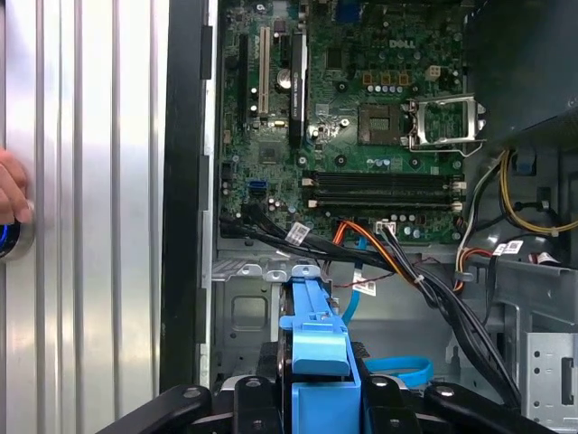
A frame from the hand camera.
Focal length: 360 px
depth of the point at (528, 411)
(1) 207 centimeters (2) 46 centimeters (3) 22 centimeters (4) 97 centimeters
=> (3)
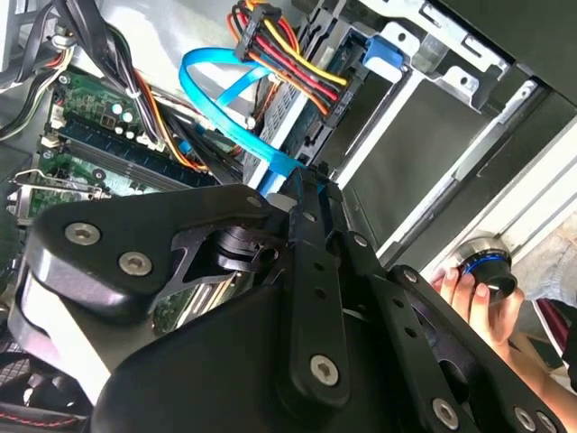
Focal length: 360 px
depth of the point at (416, 56)
(1) 15 centimeters (2) 10 centimeters
=> (1)
